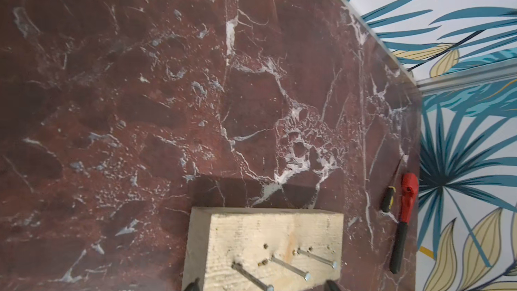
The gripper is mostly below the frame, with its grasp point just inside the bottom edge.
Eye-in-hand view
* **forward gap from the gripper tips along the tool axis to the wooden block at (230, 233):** 8.6 cm
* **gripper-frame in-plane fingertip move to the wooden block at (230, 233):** 2.5 cm left, 5.3 cm down
